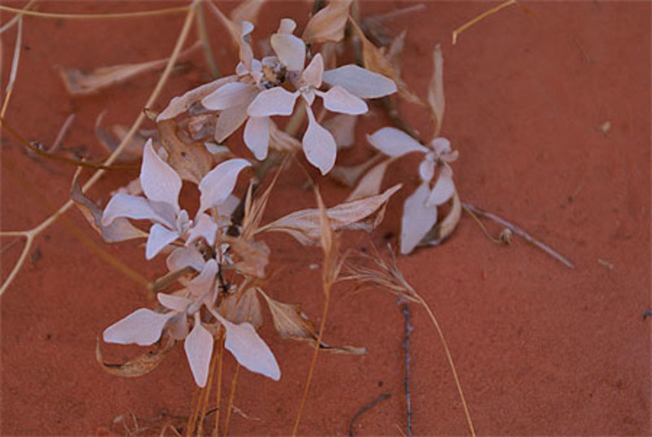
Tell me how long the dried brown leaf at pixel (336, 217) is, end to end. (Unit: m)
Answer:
0.051 m
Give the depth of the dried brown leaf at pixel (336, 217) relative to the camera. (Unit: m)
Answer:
0.366 m
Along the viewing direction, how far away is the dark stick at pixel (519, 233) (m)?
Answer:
0.431 m
